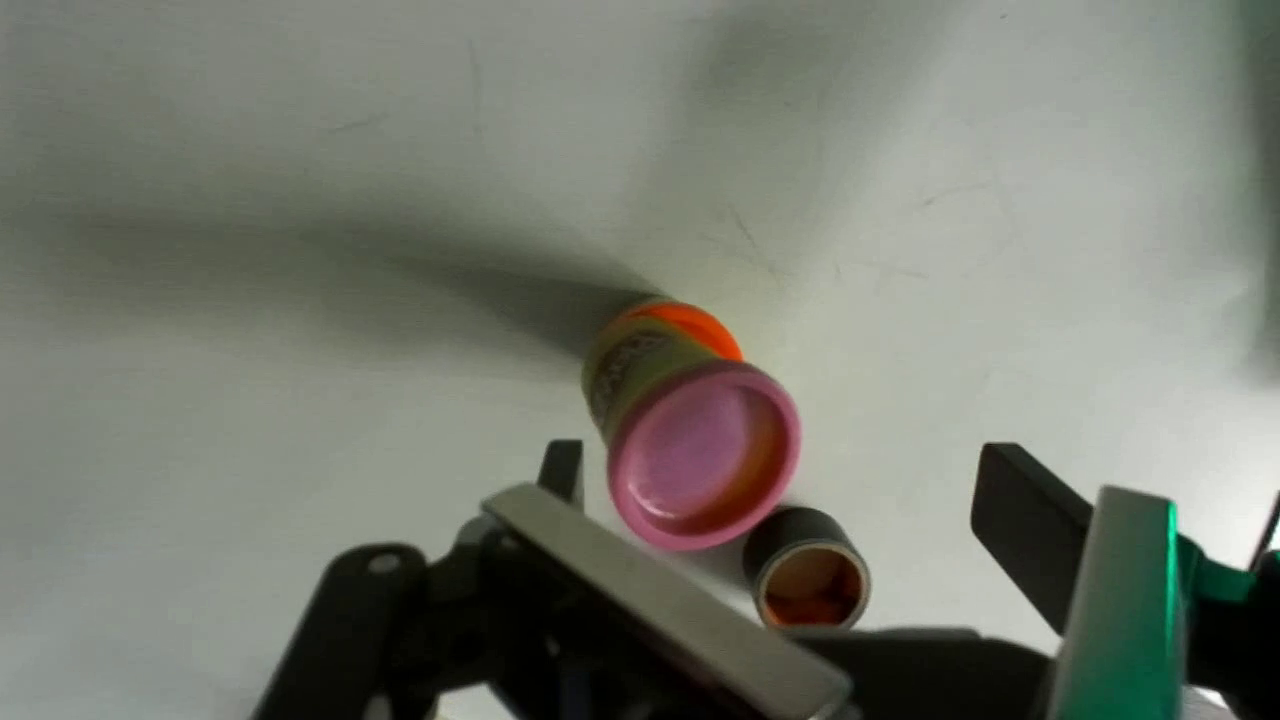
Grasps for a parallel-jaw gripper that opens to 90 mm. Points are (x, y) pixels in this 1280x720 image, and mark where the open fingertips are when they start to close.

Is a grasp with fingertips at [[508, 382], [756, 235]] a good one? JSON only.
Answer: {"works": false, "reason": "slips"}

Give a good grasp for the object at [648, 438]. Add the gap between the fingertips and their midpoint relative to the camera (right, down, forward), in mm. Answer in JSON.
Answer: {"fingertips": [[571, 462], [820, 382]], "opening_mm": 73, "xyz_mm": [15, 17, 206]}

